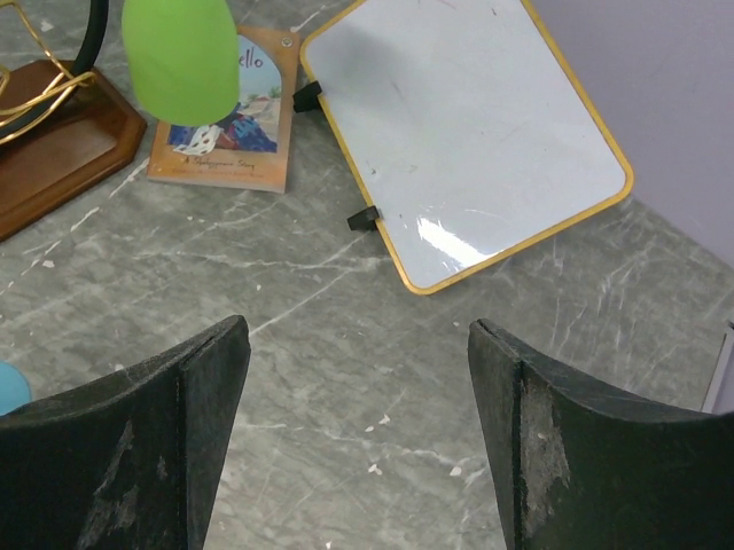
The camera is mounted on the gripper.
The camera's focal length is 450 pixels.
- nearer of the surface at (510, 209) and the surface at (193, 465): The surface at (193, 465).
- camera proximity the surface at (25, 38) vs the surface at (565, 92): The surface at (565, 92).
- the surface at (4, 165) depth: 38.9 centimetres.
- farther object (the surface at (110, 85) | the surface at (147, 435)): The surface at (110, 85).
